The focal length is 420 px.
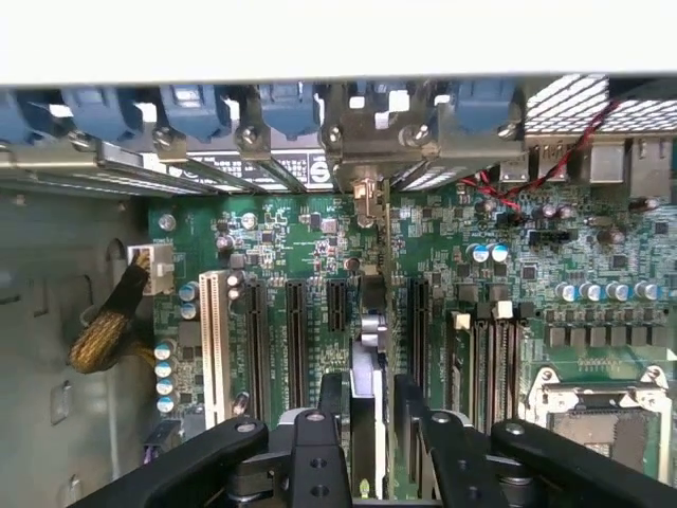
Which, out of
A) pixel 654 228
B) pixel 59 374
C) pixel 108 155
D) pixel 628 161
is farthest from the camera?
pixel 654 228

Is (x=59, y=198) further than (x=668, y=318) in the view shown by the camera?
No

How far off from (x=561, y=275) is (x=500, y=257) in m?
0.036

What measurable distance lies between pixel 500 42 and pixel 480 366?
0.610 ft

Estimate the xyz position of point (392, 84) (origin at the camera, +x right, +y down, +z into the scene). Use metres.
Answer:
(0.012, -0.038, 0.091)

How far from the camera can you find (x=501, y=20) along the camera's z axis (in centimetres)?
5.6

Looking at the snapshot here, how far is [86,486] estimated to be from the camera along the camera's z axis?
6.72 inches

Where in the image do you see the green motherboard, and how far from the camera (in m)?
[317, 245], 0.211 m

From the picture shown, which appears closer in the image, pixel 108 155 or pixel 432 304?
pixel 108 155

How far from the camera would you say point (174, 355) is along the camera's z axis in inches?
8.42

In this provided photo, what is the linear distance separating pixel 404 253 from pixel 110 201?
0.466 feet

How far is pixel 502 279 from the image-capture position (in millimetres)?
211

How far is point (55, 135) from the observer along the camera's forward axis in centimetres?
9.6

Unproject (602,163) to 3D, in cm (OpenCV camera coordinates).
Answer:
(11.4, -4.1, 17.8)

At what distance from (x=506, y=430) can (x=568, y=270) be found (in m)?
0.140

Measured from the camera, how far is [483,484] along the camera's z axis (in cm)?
7.4

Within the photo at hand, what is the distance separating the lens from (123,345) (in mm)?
190

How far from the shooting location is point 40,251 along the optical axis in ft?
0.480
